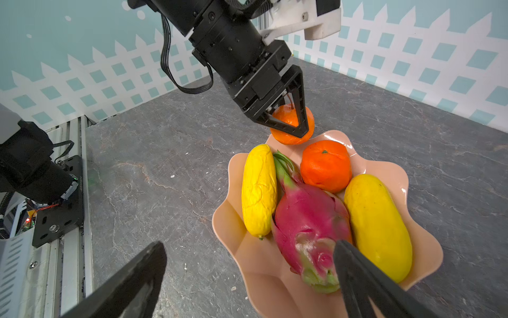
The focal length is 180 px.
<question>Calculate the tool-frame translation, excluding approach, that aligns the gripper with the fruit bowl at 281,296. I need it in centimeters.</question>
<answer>Right by 3.4 cm; down by 11.9 cm</answer>
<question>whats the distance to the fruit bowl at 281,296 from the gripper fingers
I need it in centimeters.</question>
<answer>12.9 cm</answer>
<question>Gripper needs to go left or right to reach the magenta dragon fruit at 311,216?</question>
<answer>Right</answer>
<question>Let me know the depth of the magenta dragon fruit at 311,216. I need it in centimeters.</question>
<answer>18.3 cm</answer>
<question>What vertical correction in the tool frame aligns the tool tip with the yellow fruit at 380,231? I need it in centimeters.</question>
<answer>Down by 5.9 cm</answer>
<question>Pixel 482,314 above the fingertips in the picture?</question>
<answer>No</answer>
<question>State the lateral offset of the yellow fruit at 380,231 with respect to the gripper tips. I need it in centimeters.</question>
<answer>Right by 13.2 cm</answer>
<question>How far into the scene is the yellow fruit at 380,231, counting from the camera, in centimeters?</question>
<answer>17.7 cm</answer>
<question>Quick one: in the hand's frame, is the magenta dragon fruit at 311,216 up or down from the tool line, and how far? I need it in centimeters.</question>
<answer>Down by 5.1 cm</answer>
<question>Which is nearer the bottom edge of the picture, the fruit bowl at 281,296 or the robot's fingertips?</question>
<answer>The fruit bowl at 281,296</answer>
